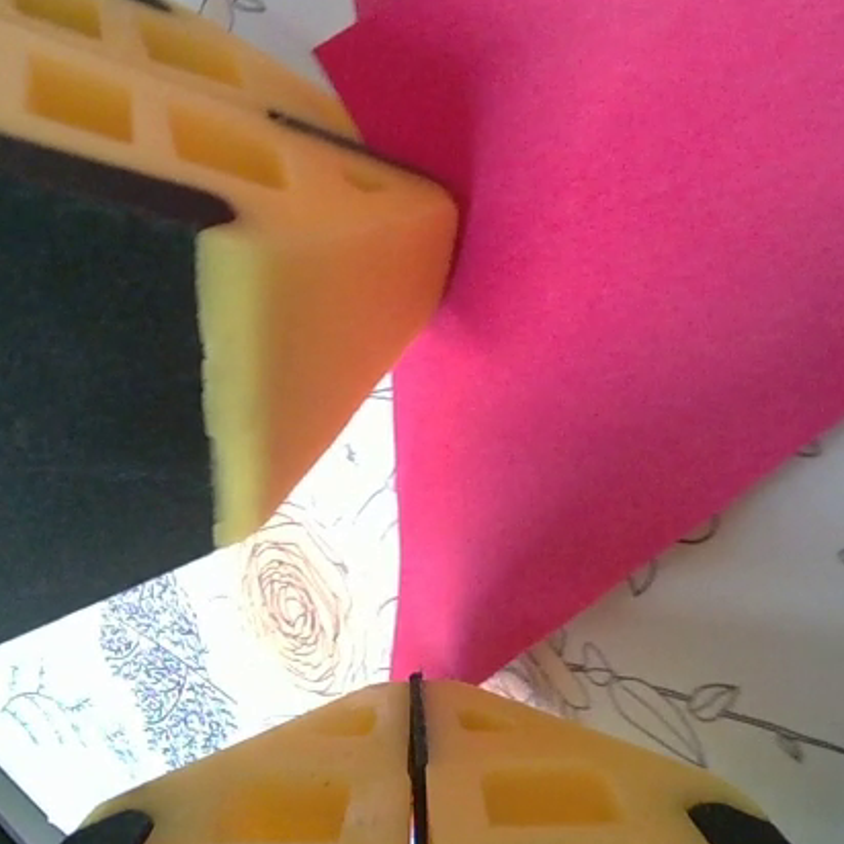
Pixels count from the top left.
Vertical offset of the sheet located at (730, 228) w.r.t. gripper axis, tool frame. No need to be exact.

6 centimeters up

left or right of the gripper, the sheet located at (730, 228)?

Right

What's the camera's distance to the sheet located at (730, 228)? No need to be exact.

7 centimeters

